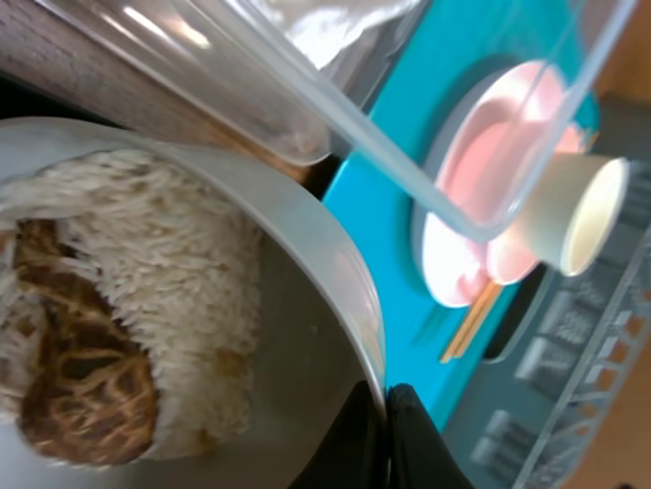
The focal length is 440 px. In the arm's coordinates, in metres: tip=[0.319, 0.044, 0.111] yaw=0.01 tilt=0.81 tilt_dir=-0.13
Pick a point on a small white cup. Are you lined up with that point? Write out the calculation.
Small white cup: at (559, 231)
Going straight down, the gripper lands at: (149, 213)
Gap right in the picture ≈ 0.183 m
Gap up in the picture ≈ -0.047 m
Picture right, in the arm's axes = (cos(yaw), sin(yaw)) = (cos(0.01), sin(0.01)) = (1.000, 0.010)
Picture up, in the arm's axes = (-sin(yaw), cos(yaw)) = (-0.010, 1.000)
Move = gap right × picture right + gap up × picture up = 0.183 × (1.000, 0.010) + (-0.047) × (-0.010, 1.000) = (0.183, -0.045) m
New position = tip + move = (0.319, 0.044) + (0.183, -0.045) = (0.502, -0.001) m
Distance to move = √(0.183² + (-0.045)²) = 0.188 m
Lined up (within 0.02 m)? 0.188 ≥ 0.02, so no
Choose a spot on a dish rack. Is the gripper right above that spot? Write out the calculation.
Dish rack: at (540, 393)
Going straight down, the gripper lands at: (149, 213)
Gap right in the picture ≈ 0.275 m
Gap up in the picture ≈ -0.274 m
Picture right, in the arm's axes = (cos(yaw), sin(yaw)) = (cos(0.01), sin(0.01)) = (1.000, 0.010)
Picture up, in the arm's axes = (-sin(yaw), cos(yaw)) = (-0.010, 1.000)
Move = gap right × picture right + gap up × picture up = 0.275 × (1.000, 0.010) + (-0.274) × (-0.010, 1.000) = (0.278, -0.271) m
New position = tip + move = (0.319, 0.044) + (0.278, -0.271) = (0.597, -0.227) m
Distance to move = √(0.278² + (-0.271)²) = 0.388 m
Lined up (within 0.02 m)? 0.388 ≥ 0.02, so no
